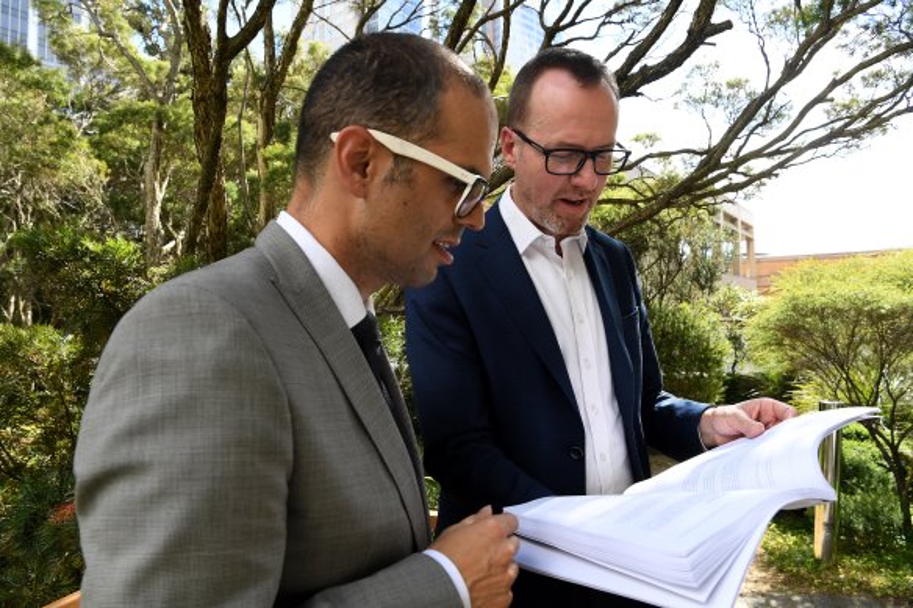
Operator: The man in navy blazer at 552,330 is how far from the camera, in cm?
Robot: Close to 168.2 centimetres.
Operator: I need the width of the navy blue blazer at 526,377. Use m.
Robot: 0.491 metres wide.
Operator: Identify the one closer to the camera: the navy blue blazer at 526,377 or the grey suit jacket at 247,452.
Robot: The nearer one is the grey suit jacket.
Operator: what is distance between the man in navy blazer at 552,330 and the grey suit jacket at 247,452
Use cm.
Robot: I get 69.0 centimetres.
